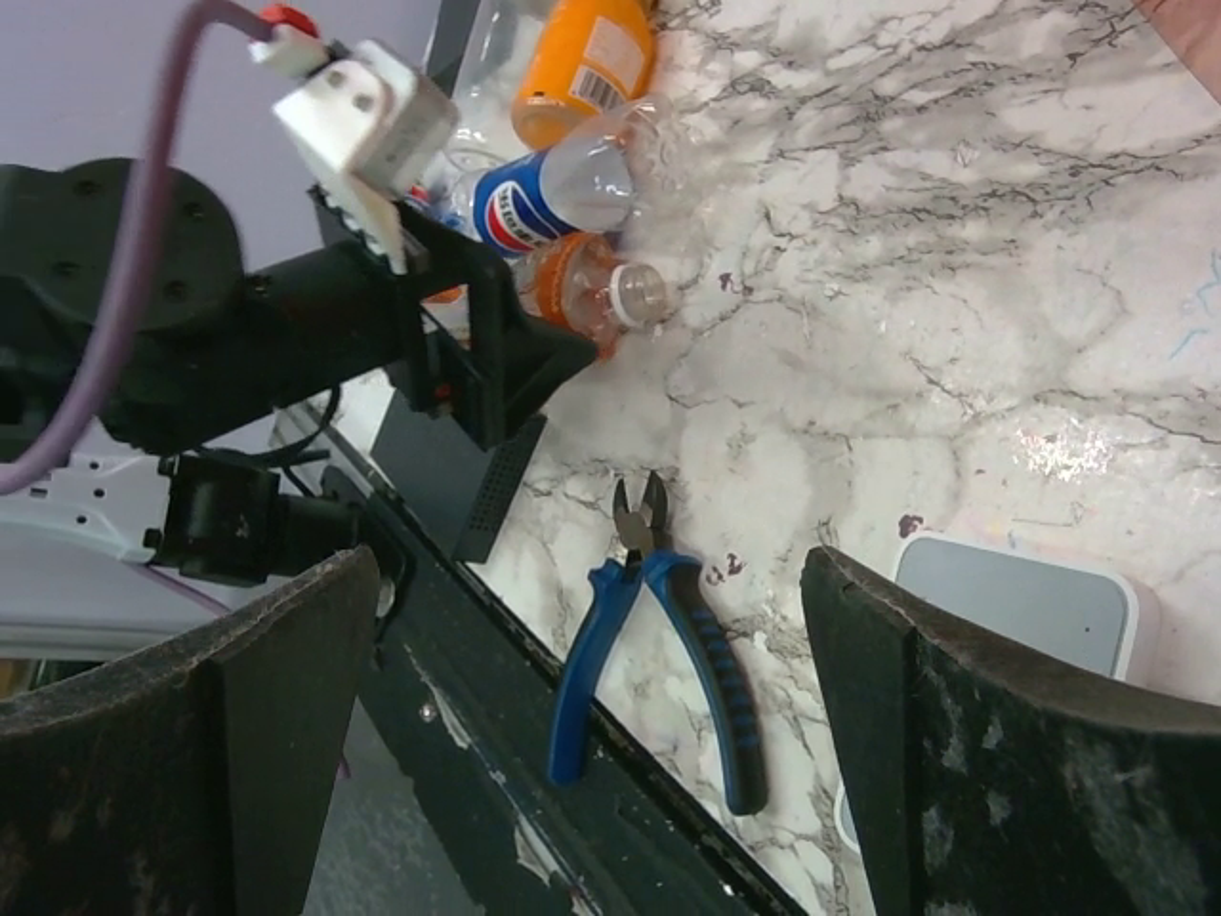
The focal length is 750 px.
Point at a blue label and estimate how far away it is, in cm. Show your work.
Pixel: (516, 218)
Edges: (502, 167), (534, 249)
Span in pixels = sqrt((534 - 502)^2 + (249 - 167)^2) = 88 px
Physical span ≈ 4.8 cm
Distance from the camera = focal length * physical span / span in pixels = 750 * 4.8 / 88 = 40.9 cm
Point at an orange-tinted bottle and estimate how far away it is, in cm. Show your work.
Pixel: (592, 65)
Edges: (527, 75), (649, 75)
Span in pixels = 649 - 527 = 122 px
Physical span ≈ 6.9 cm
Distance from the camera = focal length * physical span / span in pixels = 750 * 6.9 / 122 = 42.4 cm
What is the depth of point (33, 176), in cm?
20.7
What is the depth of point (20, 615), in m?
0.726
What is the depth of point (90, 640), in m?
0.755
